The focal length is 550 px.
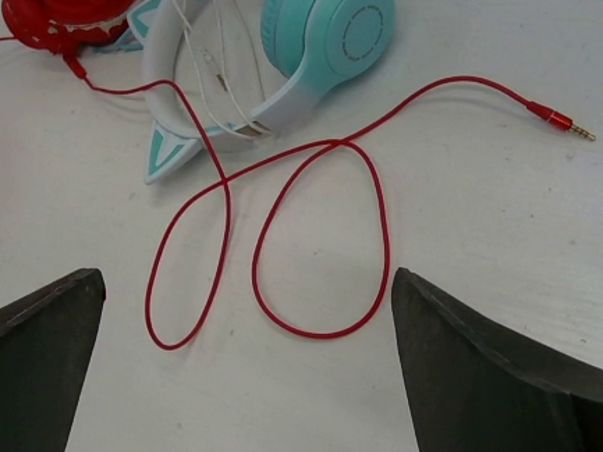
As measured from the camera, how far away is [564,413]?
0.07m

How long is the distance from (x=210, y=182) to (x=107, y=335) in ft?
0.43

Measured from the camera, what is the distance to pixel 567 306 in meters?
0.28

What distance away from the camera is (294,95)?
1.111 feet

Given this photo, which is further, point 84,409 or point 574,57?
point 84,409

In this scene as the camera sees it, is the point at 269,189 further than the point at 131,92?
No

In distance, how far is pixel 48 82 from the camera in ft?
1.67

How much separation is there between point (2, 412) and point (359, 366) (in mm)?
235

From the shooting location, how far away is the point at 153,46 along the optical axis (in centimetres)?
42.4

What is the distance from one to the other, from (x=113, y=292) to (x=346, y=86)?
22.1 centimetres

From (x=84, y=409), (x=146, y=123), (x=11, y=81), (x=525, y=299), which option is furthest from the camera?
(x=11, y=81)

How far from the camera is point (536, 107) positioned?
0.30m

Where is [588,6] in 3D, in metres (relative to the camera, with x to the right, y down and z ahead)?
(0.167, -0.128, 0.324)

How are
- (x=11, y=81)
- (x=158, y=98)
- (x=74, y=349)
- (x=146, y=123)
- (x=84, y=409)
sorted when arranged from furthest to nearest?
(x=11, y=81) → (x=146, y=123) → (x=158, y=98) → (x=84, y=409) → (x=74, y=349)

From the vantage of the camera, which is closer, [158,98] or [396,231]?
[396,231]

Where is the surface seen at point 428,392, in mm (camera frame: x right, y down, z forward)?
(28, 37, 122)

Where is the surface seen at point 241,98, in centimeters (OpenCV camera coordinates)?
(-4.5, -9.6, 40.5)

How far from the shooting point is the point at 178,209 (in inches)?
15.40

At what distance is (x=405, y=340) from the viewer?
0.14 m

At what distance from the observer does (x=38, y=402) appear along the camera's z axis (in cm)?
10.5

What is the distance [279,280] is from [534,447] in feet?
0.88

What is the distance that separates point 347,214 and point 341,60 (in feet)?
0.31

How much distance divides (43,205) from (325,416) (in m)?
0.30
